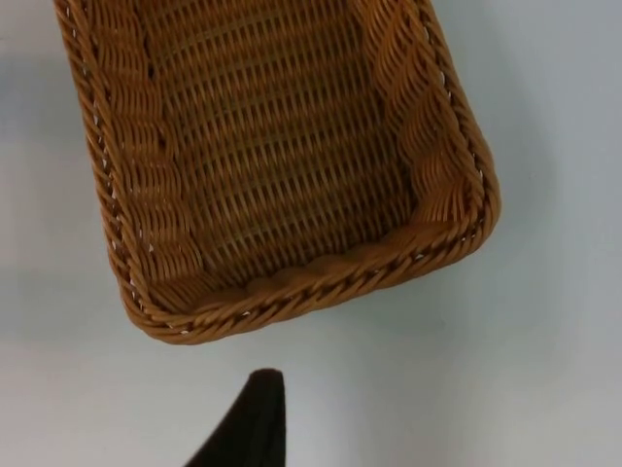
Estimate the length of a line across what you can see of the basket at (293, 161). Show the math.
Physical span ≈ 19.2 cm
Opposite edges: (95, 178), (465, 99)
Apparent span = sqrt((465 - 95)^2 + (178 - 99)^2) = 378 px
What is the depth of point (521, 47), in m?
0.368
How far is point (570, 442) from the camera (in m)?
0.332
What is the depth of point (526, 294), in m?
0.346
